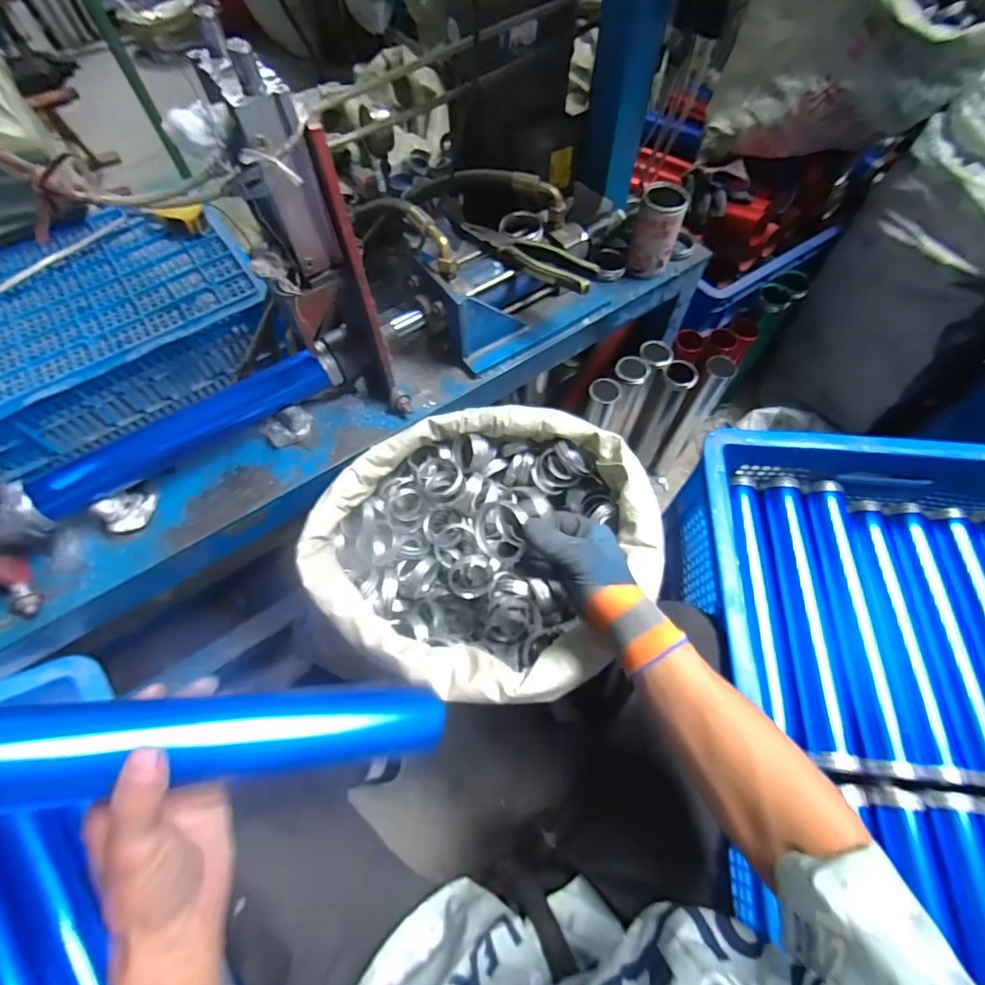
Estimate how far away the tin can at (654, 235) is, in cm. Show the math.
Edge pixels: (670, 183), (639, 278)
True size across the view ≈ 15.1 cm
Size in the image = √((670 - 639)² + (278 - 183)²) = 100 px
Focal length ≈ 470 px
Depth = focal length · true size / size in the image = 470 · 15.1 / 100 = 71.0 cm
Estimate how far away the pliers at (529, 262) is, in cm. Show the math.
Edge pixels: (460, 225), (591, 283)
True size across the view ≈ 18.9 cm
Size in the image = √((591 - 460)² + (283 - 225)²) = 143 px
Depth = focal length · true size / size in the image = 470 · 18.9 / 143 = 62.1 cm
